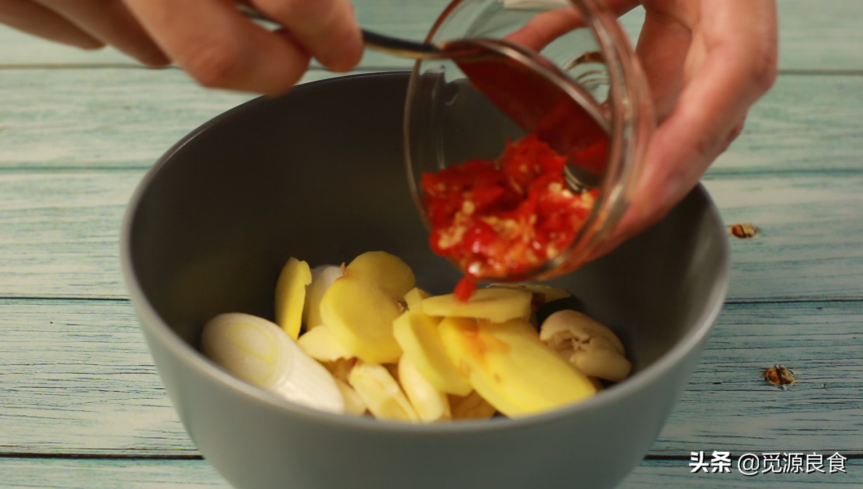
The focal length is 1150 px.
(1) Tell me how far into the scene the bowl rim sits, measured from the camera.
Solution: 28.1 cm
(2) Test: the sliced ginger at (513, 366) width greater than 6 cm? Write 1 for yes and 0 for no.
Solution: 0
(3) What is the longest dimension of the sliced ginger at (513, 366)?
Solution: 4.8 cm
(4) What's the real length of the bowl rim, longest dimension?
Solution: 14.4 cm
